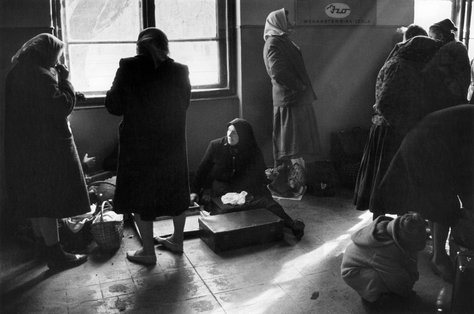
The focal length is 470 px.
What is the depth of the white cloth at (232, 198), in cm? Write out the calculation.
Opposite edges: (221, 197), (247, 194)
Physical size ≈ 26.4 cm
Size in pixels = √((247 − 221)² + (197 − 194)²) = 26 px
Distance from the camera = focal length × physical size ÷ size in pixels = 470 × 26.4 ÷ 26 = 477.2 cm
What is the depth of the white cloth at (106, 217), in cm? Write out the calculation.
Opposite edges: (93, 221), (123, 218)
Physical size ≈ 26.1 cm
Size in pixels = √((123 − 93)² + (221 − 218)²) = 30 px
Distance from the camera = focal length × physical size ÷ size in pixels = 470 × 26.1 ÷ 30 = 408.9 cm
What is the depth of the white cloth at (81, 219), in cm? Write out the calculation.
Opposite edges: (64, 221), (96, 205)
Physical size ≈ 30.6 cm
Size in pixels = √((96 − 64)² + (221 − 205)²) = 36 px
Distance from the camera = focal length × physical size ÷ size in pixels = 470 × 30.6 ÷ 36 = 399.5 cm
